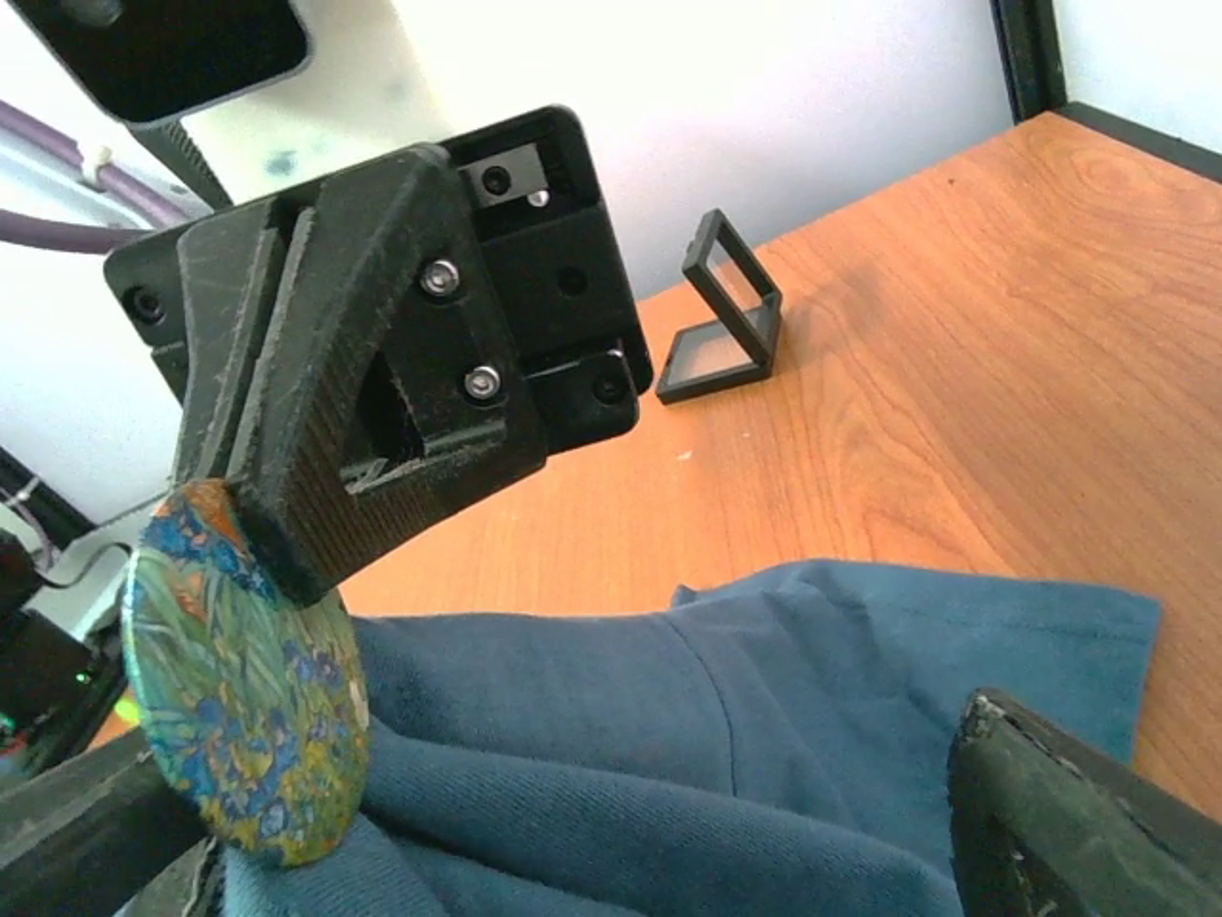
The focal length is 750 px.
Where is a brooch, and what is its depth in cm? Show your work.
Location: (245, 692)
Edges: (210, 480), (281, 865)
Size in pixels = sqrt((281 - 210)^2 + (865 - 480)^2) = 391 px
Physical size ≈ 4.1 cm
Distance = focal length * physical size / size in pixels = 750 * 4.1 / 391 = 7.9 cm
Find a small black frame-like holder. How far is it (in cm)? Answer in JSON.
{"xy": [722, 316], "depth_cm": 39.5}
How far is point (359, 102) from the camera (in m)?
0.146
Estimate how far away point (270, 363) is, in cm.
10.0
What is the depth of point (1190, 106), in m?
0.410
